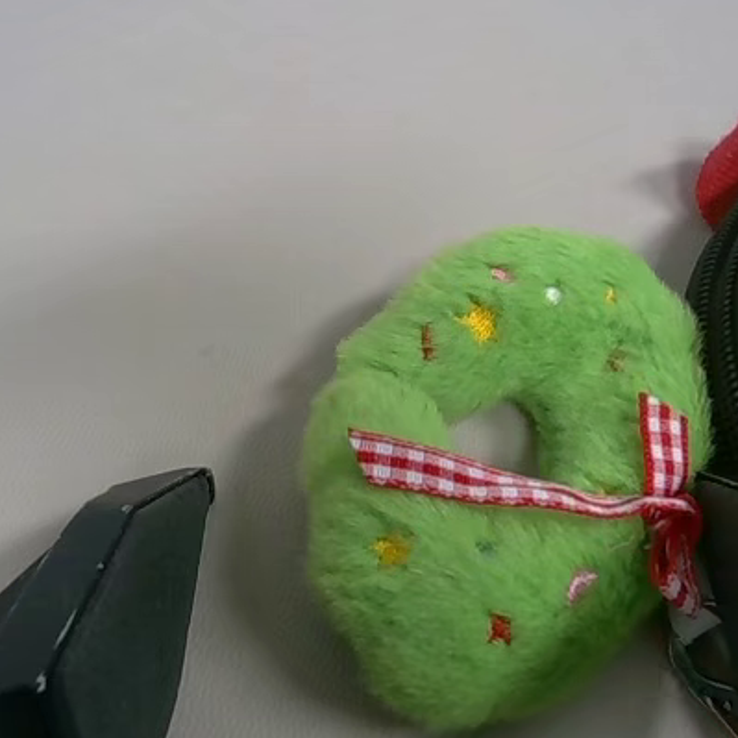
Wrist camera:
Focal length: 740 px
- gripper aperture needed for the green plush charm in m? Digits only.
= 0.056
- camera to the green plush charm distance pls
Measure in m. Digits only.
= 0.089
